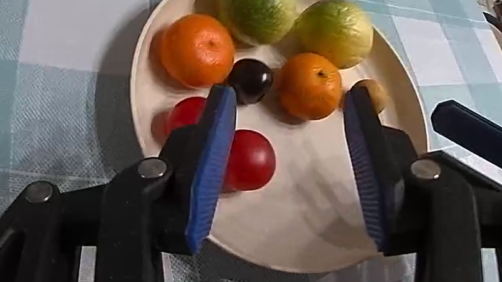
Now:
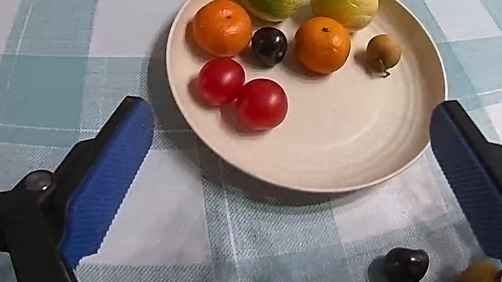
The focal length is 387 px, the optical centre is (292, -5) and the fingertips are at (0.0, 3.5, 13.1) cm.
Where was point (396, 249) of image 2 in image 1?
out of view
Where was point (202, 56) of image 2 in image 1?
[169, 84]
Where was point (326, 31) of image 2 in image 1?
[322, 75]
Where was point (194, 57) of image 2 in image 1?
[158, 84]
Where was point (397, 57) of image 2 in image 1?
[381, 109]
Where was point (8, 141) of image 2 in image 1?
out of view
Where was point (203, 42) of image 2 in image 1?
[173, 67]
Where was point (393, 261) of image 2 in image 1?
out of view
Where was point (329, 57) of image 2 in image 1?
[320, 107]
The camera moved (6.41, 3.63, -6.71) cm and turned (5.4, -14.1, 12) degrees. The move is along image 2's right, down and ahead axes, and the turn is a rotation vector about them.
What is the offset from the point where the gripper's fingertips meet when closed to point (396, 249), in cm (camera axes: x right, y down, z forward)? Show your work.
Match in image 1: out of view, so can't triangulate
Depth ≈ 19.6 cm
Right of the camera ≈ 6.5 cm
Down from the camera ≈ 15.9 cm
From the fingertips = (right, down, depth) - fingertips = (6.5, 15.9, 19.6) - (0.0, 3.5, 13.1) = (6.5, 12.4, 6.5) cm
Between the fingers? no
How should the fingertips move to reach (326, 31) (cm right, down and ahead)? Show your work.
Match in image 1: (322, 75)
Lens distortion: small
Without the rotation = (322, 75) rotated by (-5.4, 14.1, -12) degrees = (445, 100)
Shift in x = 445 - 326 = 119 px
Pixels from centre = 445 - 292 = 153 px
Depth = (focal length · move right - pixels from centre · move ahead) / shift = (387 · 6.41 - 153 · (-6.71)) / 119 = (2480.67 - (-1026.63)) / 119 = 3507.3 / 119 = 29.5 cm
Right of the camera = (x - centre x) · depth / focal length = (326 - 292) · 29.5 / 387 = 2.6 cm
Down from the camera = (y - centre y) · depth / focal length = (31 - (-5)) · 29.5 / 387 = 2.7 cm
From the fingertips = (right, down, depth) - fingertips = (2.6, 2.7, 29.5) - (0.0, 3.5, 13.1) = (2.6, -0.8, 16.4) cm
Between the fingers? no
